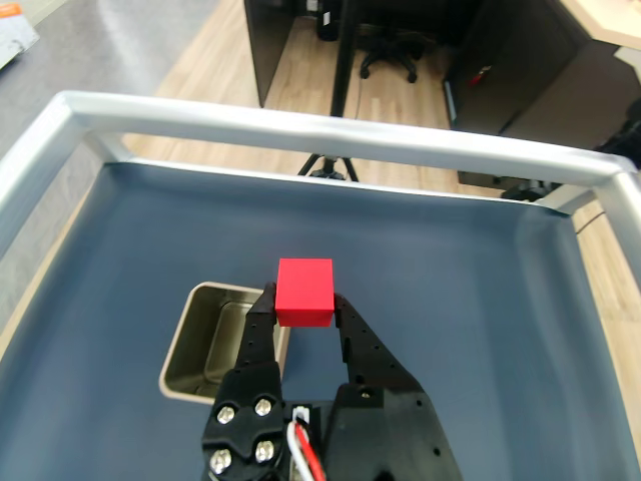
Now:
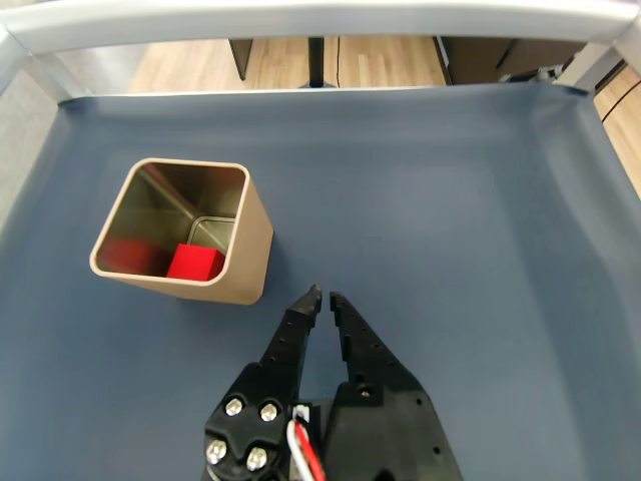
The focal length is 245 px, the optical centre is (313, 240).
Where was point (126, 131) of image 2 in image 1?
[165, 200]
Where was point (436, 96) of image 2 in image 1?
[436, 201]
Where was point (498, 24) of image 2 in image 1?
[493, 163]
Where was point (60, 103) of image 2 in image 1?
[106, 163]
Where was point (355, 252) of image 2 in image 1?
hidden
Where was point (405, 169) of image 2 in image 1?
[403, 269]
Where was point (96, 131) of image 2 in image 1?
[138, 197]
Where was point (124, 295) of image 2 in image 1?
[151, 362]
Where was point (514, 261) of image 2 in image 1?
[486, 369]
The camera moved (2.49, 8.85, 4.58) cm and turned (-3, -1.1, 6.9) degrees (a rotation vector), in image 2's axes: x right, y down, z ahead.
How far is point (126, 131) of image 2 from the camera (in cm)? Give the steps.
In image 1: (165, 200)
Lens distortion: small
With the camera's turn undone = (165, 200) rotated by (3, 1.1, -6.9) degrees = (166, 205)
Disparity in y = 205 − 131 = 74 px
Pixels from centre = 205 − 240 = -35 px
Depth = (focal length × move down − pixels from centre × move ahead) ÷ disparity = (245 × 8.85 − (-35) × 4.58) ÷ 74 = (2168.25 − (-160.3)) ÷ 74 = 2328.55 ÷ 74 = 31.5 cm
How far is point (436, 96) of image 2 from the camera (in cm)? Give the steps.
In image 1: (436, 201)
Lens distortion: small
With the camera's turn undone = (436, 201) rotated by (3, 1.1, -6.9) degrees = (437, 172)
Disparity in y = 172 − 96 = 76 px
Pixels from centre = 172 − 240 = -68 px
Depth = (focal length × move down − pixels from centre × move ahead) ÷ disparity = (245 × 8.85 − (-68) × 4.58) ÷ 76 = (2168.25 − (-311.44)) ÷ 76 = 2479.69 ÷ 76 = 32.6 cm
